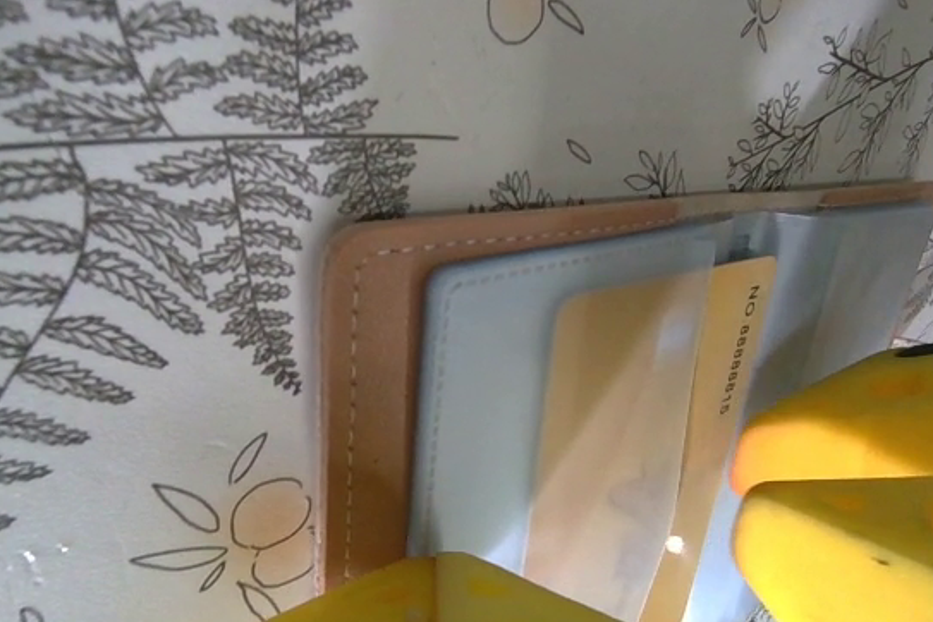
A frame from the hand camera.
Where does the tan card seen at (741, 284) sit, left or right, with respect to the gripper?
right

how far ahead of the gripper tips is the tan card seen at (741, 284) along its axis
Answer in centimetres.
3.9

In the tool frame, what's the up-or-down component of the offset to the tan card seen at (741, 284) from the tool axis? Answer in centimetres.
3.1 up

